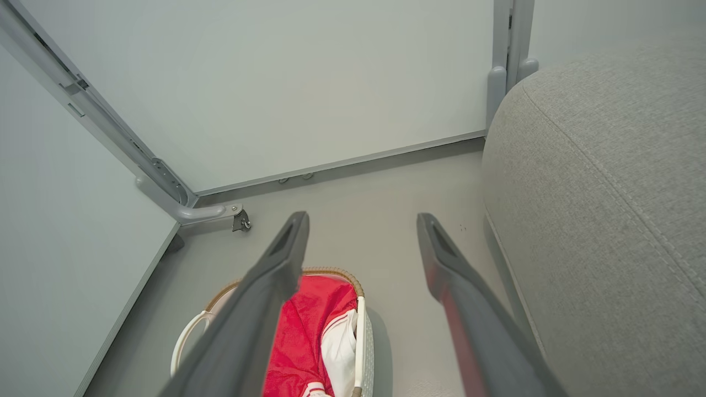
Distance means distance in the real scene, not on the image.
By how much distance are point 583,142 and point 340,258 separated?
51.2 centimetres

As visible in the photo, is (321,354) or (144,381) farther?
(144,381)

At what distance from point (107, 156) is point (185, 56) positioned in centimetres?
31.4

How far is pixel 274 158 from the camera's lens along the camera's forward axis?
800 mm

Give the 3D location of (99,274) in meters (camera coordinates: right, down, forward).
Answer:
(-0.567, 0.175, 0.587)

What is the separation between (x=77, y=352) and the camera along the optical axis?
51.9 centimetres

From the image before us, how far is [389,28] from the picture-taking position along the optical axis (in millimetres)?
558

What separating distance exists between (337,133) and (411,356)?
541 mm

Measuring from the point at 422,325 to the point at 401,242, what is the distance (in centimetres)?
19.0

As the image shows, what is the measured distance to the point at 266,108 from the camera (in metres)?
0.692

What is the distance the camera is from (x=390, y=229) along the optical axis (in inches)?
26.29

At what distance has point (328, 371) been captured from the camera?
34.7cm

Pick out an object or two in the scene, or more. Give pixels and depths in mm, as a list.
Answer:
- basket (361, 342): 340 mm
- clothing (309, 336): 427 mm

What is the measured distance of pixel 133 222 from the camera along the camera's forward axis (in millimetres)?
683

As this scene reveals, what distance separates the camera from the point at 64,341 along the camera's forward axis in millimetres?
502

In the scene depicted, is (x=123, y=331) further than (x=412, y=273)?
Yes

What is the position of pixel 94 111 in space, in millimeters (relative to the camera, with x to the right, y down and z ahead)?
(-654, -216, 662)
